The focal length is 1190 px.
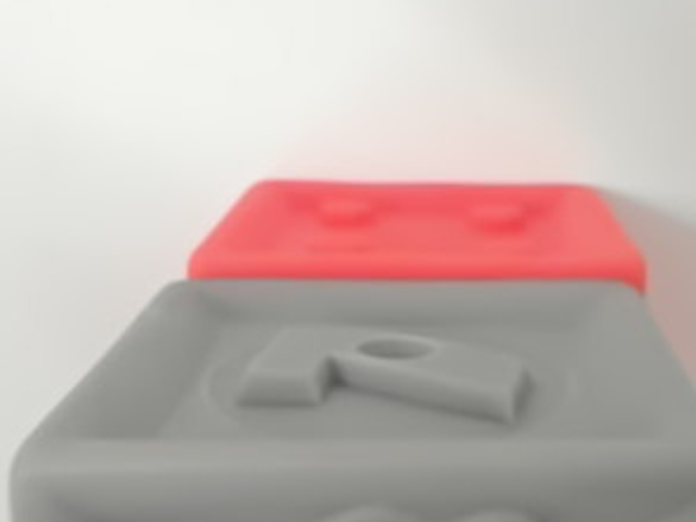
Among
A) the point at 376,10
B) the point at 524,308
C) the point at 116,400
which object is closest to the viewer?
the point at 116,400

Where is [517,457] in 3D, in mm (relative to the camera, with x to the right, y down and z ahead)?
(13, 15, 90)

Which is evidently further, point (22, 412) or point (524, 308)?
point (22, 412)

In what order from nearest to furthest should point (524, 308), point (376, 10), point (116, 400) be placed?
point (116, 400) → point (524, 308) → point (376, 10)

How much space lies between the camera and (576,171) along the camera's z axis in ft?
0.616

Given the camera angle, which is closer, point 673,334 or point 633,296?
point 633,296

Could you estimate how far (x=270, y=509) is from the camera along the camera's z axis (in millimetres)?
91

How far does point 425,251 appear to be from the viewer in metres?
0.149

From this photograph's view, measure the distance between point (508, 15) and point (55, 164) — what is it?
7.5 cm

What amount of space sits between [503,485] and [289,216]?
0.280 feet

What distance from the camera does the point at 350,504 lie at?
0.298 ft

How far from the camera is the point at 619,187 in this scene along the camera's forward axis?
0.188 meters

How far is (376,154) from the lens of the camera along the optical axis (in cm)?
19.0

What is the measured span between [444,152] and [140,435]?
0.338 ft

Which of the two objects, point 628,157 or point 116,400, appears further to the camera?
point 628,157

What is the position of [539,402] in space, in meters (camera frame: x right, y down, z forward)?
(0.017, 0.013, 0.104)

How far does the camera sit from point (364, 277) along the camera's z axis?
0.141 meters

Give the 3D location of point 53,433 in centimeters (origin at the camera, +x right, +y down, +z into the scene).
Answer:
(-2.3, 1.4, 9.6)

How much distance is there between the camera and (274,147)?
7.51 inches

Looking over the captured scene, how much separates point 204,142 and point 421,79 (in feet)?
0.117

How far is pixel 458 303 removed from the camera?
133 millimetres
